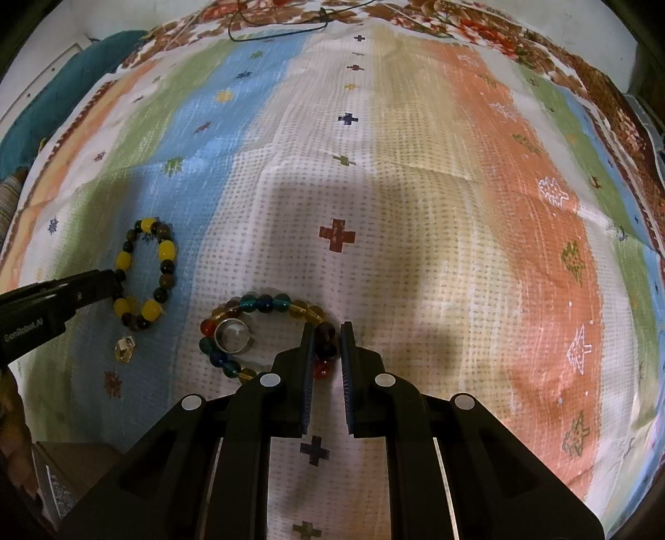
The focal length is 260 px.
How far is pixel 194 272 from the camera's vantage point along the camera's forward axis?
13.7cm

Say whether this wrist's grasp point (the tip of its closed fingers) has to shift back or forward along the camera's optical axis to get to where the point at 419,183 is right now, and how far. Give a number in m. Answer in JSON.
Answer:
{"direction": "forward", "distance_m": 0.022}

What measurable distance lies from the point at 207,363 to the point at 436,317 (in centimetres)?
12.3

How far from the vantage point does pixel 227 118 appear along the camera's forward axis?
0.633 feet

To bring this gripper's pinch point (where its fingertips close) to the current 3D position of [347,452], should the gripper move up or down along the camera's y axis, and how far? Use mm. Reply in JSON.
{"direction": "down", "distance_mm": 49}

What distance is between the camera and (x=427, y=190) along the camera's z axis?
149mm

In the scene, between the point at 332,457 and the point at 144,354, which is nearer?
the point at 332,457

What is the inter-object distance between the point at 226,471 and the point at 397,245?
0.128 meters

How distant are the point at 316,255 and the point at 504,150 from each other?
194mm

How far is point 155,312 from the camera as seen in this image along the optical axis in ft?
0.418

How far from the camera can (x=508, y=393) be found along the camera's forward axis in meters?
0.107

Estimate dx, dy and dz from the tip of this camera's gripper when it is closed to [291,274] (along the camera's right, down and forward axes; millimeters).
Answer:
(-22, -35, 4)

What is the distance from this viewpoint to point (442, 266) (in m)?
0.131

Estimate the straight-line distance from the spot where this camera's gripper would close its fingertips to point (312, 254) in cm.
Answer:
4.7

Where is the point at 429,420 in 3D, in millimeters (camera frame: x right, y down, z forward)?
(29, 45, 64)

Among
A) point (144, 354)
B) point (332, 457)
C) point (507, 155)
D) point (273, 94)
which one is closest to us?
point (332, 457)

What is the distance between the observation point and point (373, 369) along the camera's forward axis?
0.088 meters

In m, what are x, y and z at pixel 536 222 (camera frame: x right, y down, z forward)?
(0.153, -0.037, 0.143)

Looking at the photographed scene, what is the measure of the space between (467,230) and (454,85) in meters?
0.215

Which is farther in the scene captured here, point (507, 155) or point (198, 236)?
point (507, 155)

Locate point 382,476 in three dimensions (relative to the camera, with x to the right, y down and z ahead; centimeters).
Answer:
(2.4, 10.0, 9.3)

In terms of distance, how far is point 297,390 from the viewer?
0.076m

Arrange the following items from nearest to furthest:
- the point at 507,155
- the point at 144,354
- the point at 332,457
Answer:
1. the point at 332,457
2. the point at 144,354
3. the point at 507,155

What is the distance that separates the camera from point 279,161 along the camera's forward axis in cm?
16.3

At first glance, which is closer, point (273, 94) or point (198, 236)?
point (198, 236)

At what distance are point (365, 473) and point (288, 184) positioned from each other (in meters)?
0.169
